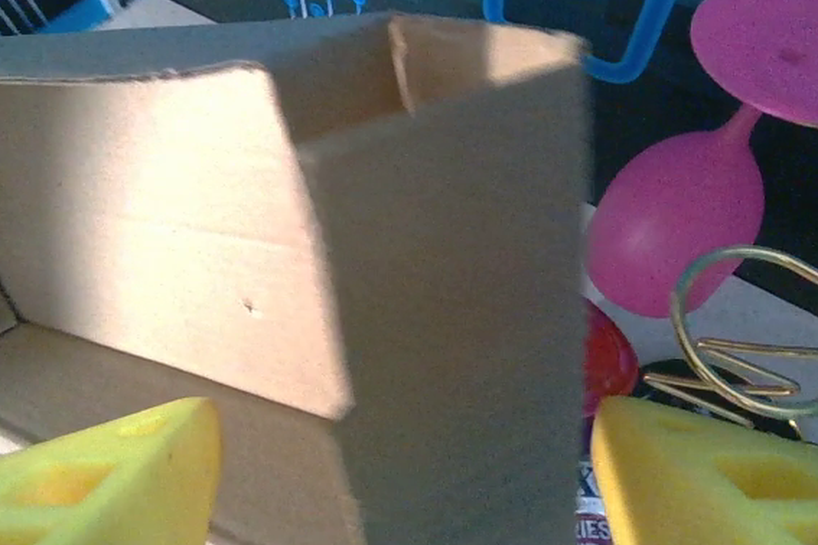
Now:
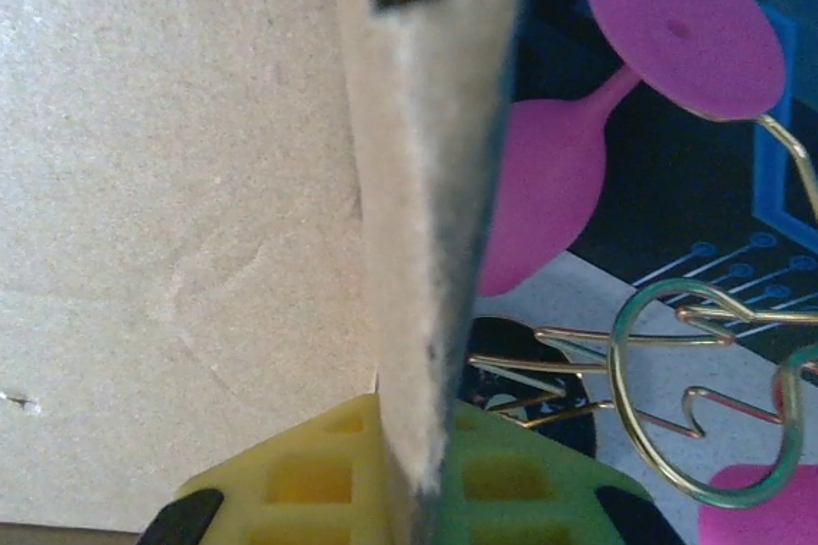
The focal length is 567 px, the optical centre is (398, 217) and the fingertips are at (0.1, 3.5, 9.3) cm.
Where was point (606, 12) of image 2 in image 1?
[708, 54]
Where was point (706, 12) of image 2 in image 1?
out of view
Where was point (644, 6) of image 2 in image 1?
[751, 43]
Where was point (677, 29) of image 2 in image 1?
[787, 56]
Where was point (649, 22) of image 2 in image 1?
[756, 55]
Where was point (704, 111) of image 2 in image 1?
[808, 120]
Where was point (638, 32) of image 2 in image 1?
[741, 65]
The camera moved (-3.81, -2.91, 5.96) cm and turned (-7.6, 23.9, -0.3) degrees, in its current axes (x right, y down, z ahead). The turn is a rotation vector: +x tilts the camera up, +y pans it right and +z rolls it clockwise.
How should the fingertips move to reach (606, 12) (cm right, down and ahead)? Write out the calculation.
In image 1: (708, 54)
Lens distortion: small
Without the rotation = (708, 54) rotated by (7.6, -23.9, 0.3) degrees = (453, -5)
Shift in x = 453 - 606 = -153 px
Pixels from centre = 453 - 398 = 55 px
Depth = (focal length * move right - pixels from centre * move ahead) / shift = (567 * (-3.81) - 55 * 5.96) / (-153) = (-2160.27 - 327.8) / (-153) = -2488.07 / (-153) = 16.3 cm
Right of the camera = (x - centre x) * depth / focal length = (606 - 398) * 16.3 / 567 = 6.0 cm
Down from the camera = (y - centre y) * depth / focal length = (12 - 217) * 16.3 / 567 = -5.9 cm
From the fingertips = (right, down, depth) - fingertips = (6.0, -5.9, 16.3) - (0.1, 3.5, 9.3) = (5.9, -9.4, 7.0) cm
Between the fingers? no
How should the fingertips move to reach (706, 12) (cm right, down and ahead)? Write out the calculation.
In image 1: out of view, so can't triangulate
Depth by eye ~ 18.3 cm
Right of the camera ~ 10.1 cm
Down from the camera ~ -6.7 cm
From the fingertips = (right, down, depth) - fingertips = (10.1, -6.7, 18.3) - (0.1, 3.5, 9.3) = (10.0, -10.2, 9.0) cm
Between the fingers? no
